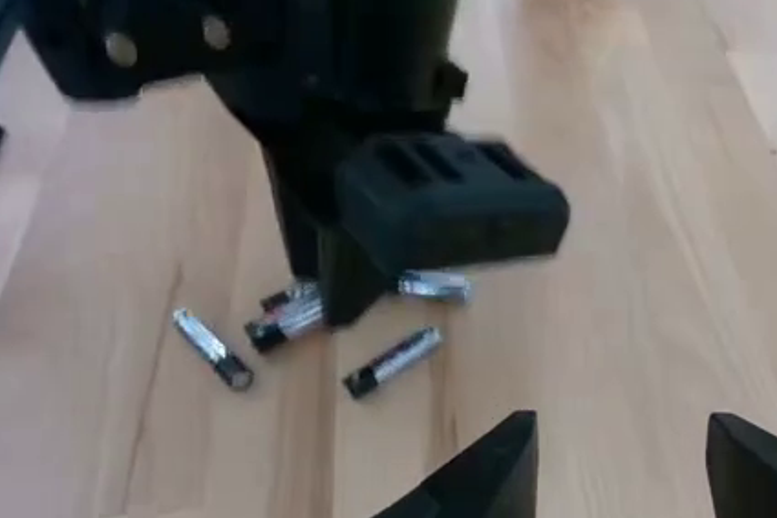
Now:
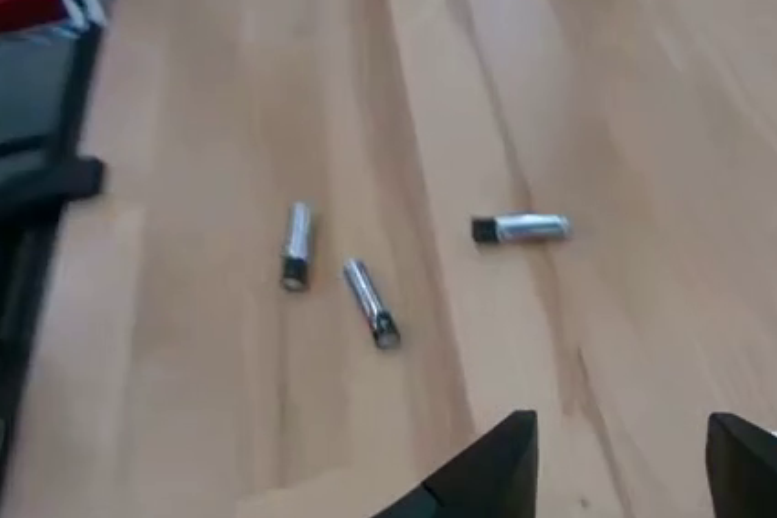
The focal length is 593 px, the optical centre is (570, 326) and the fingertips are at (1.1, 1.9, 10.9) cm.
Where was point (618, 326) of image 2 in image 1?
[495, 402]
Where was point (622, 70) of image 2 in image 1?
[561, 146]
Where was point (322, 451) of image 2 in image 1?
[171, 486]
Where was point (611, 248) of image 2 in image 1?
[507, 326]
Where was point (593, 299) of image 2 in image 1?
[478, 373]
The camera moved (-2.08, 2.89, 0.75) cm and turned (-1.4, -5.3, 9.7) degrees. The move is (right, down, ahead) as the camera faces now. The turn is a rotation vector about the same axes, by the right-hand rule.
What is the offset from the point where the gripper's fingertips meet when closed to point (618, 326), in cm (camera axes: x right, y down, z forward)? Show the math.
In image 1: (495, 402)
Lens distortion: small
Without the rotation = (495, 402) rotated by (1.4, 5.3, -9.7) degrees = (563, 394)
Shift in y = 394 − 326 = 68 px
Pixels from centre = 394 − 326 = 68 px
Depth = (focal length × move down − pixels from centre × move ahead) ÷ shift = (593 × 2.89 − 68 × 0.75) ÷ 68 = (1713.77 − 51) ÷ 68 = 1662.77 ÷ 68 = 24.5 cm
Right of the camera = (x − centre x) × depth ÷ focal length = (618 − 570) × 24.5 ÷ 593 = 2.0 cm
Down from the camera = (y − centre y) × depth ÷ focal length = (326 − 326) × 24.5 ÷ 593 = 0.0 cm
From the fingertips = (right, down, depth) − fingertips = (2.0, 0.0, 24.5) − (1.1, 1.9, 10.9) = (0.9, -1.9, 13.6) cm
Is that point where the fingertips would close? no
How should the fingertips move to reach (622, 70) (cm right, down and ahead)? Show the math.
In image 1: (561, 146)
Lens distortion: small
Without the rotation = (561, 146) rotated by (1.4, 5.3, -9.7) degrees = (584, 130)
Shift in y = 130 − 70 = 60 px
Pixels from centre = 130 − 326 = -196 px
Depth = (focal length × move down − pixels from centre × move ahead) ÷ shift = (593 × 2.89 − (-196) × 0.75) ÷ 60 = (1713.77 − (-147)) ÷ 60 = 1860.77 ÷ 60 = 31.0 cm
Right of the camera = (x − centre x) × depth ÷ focal length = (622 − 570) × 31.0 ÷ 593 = 2.7 cm
Down from the camera = (y − centre y) × depth ÷ focal length = (70 − 326) × 31.0 ÷ 593 = -13.4 cm
From the fingertips = (right, down, depth) − fingertips = (2.7, -13.4, 31.0) − (1.1, 1.9, 10.9) = (1.6, -15.3, 20.1) cm
Is that point where the fingertips would close? no
